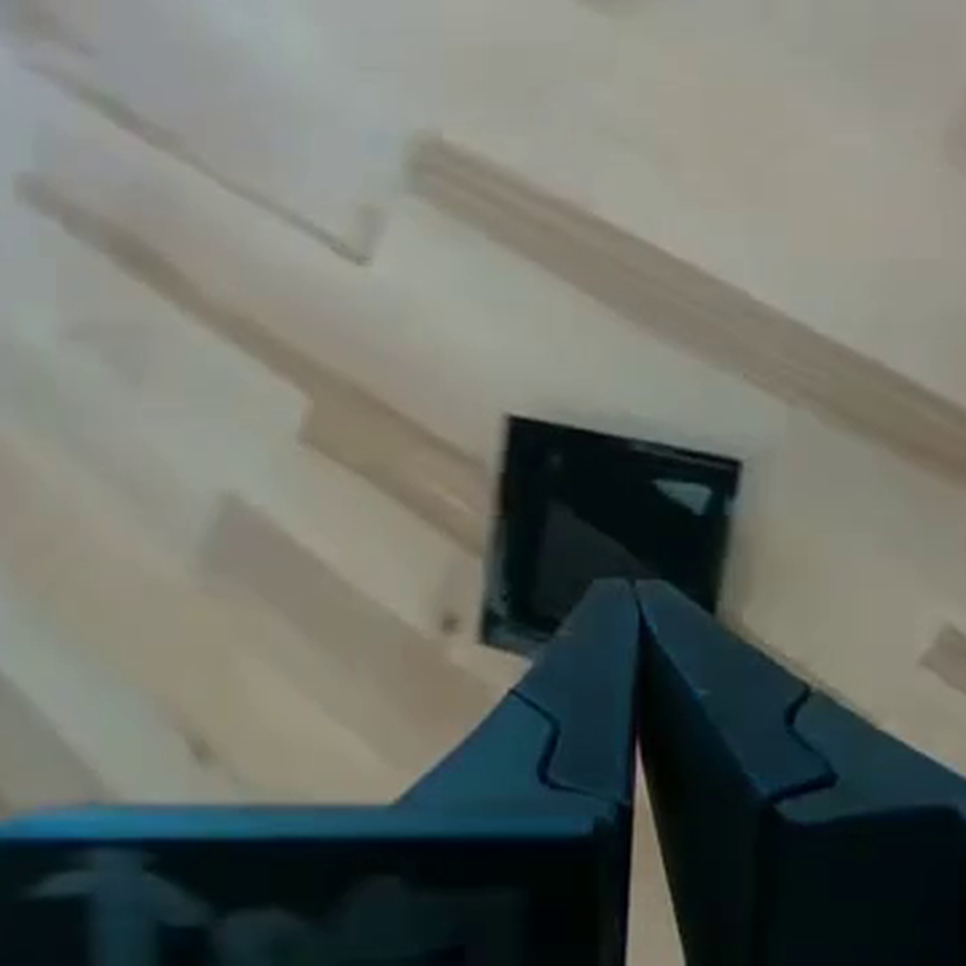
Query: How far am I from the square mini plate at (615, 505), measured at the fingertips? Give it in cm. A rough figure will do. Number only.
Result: 12
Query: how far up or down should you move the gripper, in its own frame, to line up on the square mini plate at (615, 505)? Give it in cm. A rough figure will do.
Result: 3 down
